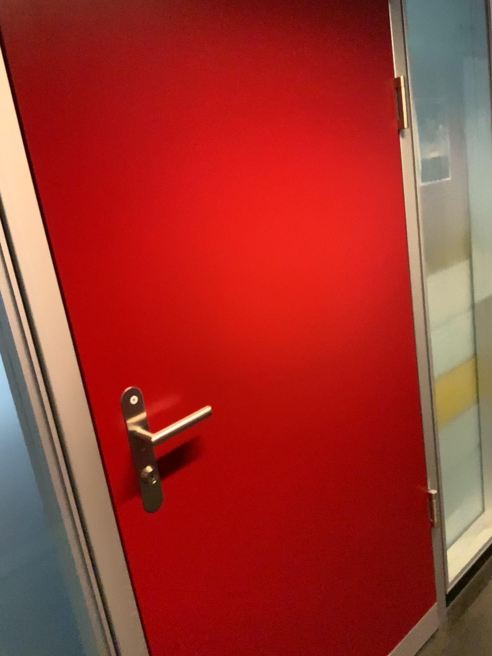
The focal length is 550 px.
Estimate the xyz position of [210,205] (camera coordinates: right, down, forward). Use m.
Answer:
(-0.06, -0.21, 1.02)

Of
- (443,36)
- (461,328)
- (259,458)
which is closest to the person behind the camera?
(259,458)

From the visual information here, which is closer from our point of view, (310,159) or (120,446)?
(120,446)

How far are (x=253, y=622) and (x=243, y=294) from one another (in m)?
0.71

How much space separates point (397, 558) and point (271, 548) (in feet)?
1.78

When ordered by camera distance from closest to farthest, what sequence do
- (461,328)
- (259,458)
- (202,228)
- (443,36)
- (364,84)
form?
(202,228) → (259,458) → (364,84) → (443,36) → (461,328)

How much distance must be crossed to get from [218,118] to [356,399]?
743 mm

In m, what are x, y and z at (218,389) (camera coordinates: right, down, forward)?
(-0.05, 0.13, 1.06)

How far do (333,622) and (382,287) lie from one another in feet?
2.80

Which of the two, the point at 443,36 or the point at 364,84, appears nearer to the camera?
the point at 364,84

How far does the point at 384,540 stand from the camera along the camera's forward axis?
4.94 feet

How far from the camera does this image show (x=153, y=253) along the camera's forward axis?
94 cm

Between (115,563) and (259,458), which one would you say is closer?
(115,563)

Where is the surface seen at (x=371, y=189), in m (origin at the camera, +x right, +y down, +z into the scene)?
(0.31, -0.32, 1.34)

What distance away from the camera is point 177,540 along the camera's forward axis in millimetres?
1029

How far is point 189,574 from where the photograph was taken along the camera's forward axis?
1.06 meters

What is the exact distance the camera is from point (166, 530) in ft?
3.32

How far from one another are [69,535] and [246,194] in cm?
68

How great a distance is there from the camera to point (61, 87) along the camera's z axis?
0.81 meters

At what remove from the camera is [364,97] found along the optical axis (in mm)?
1285

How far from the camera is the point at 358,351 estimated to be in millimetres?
1354

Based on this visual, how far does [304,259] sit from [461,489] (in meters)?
1.26

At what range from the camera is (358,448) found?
139 cm
